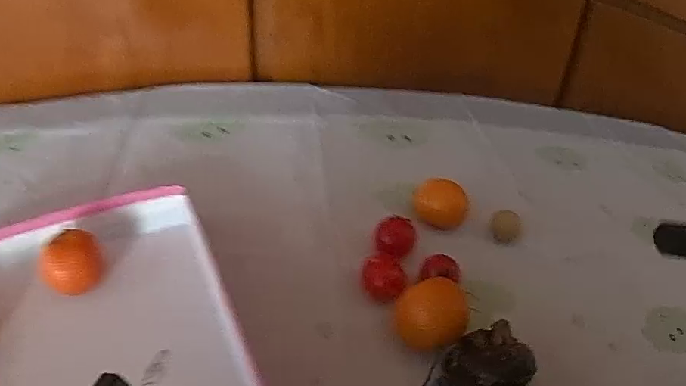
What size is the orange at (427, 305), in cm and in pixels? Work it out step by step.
Physical size ≈ 3.6 cm
Edge pixels: (421, 281), (439, 347)
Size in pixels = sqrt((439 - 421)^2 + (347 - 281)^2) = 68 px
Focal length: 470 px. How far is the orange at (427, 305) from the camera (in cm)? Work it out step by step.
Distance from the camera = focal length * physical size / size in pixels = 470 * 3.6 / 68 = 24.9 cm
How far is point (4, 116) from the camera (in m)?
0.437
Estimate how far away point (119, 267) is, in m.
0.279
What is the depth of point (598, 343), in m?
0.246
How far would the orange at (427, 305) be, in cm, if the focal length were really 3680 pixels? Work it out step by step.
Distance from the camera = focal length * physical size / size in pixels = 3680 * 3.6 / 68 = 194.8 cm
